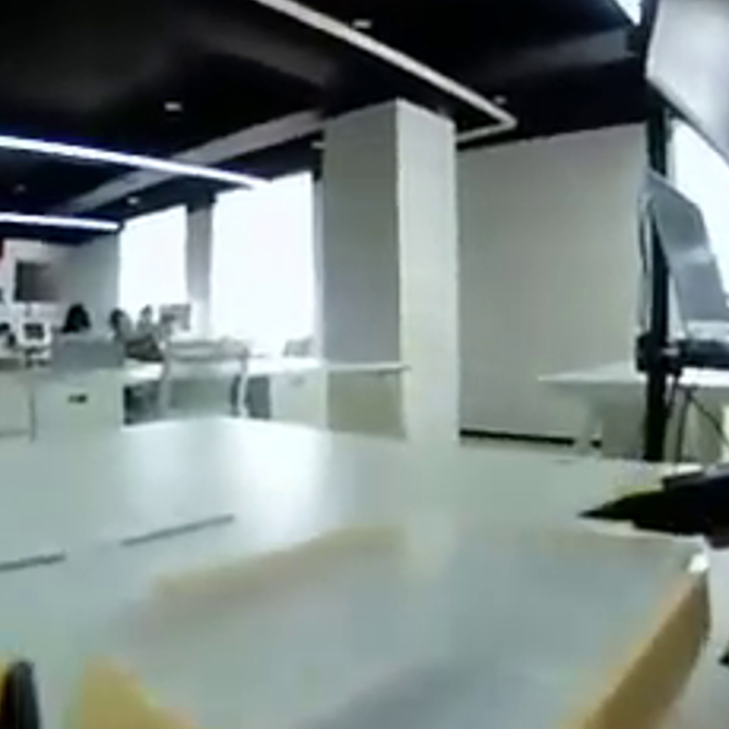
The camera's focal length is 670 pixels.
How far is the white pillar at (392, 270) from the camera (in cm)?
493.7
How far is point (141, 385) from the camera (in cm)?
275.0
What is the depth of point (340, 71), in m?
4.266
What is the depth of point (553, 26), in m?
3.825
